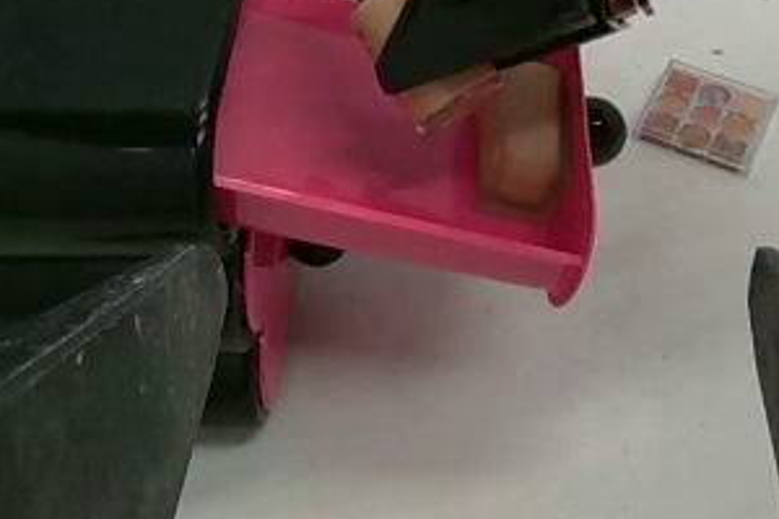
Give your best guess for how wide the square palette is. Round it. It measures about 3 in.
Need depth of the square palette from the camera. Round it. It's about 24 in away.
